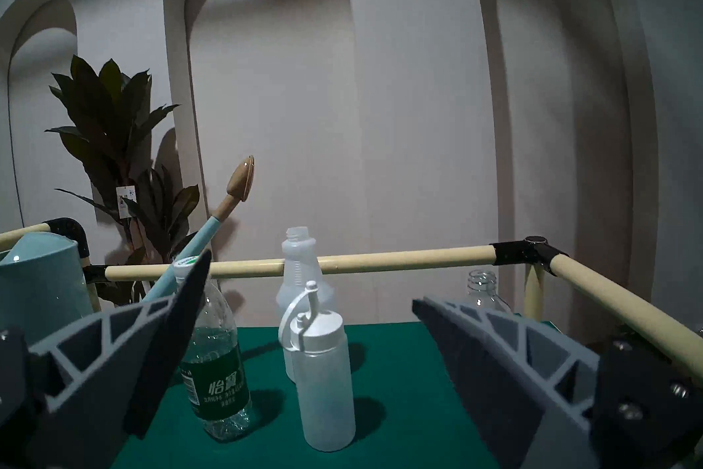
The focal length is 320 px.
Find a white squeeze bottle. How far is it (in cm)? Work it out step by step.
Position in the image: (315, 336)
Edges: (294, 372), (349, 359)
Span in pixels = √((349 − 294)² + (372 − 359)²) = 57 px
Physical span ≈ 4.9 cm
Depth = focal length × physical span / span in pixels = 320 × 4.9 / 57 = 27.5 cm
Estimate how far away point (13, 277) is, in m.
0.272
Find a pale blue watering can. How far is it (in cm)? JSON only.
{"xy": [35, 285], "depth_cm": 28.6}
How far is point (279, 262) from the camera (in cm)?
49.0
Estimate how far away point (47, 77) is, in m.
1.600
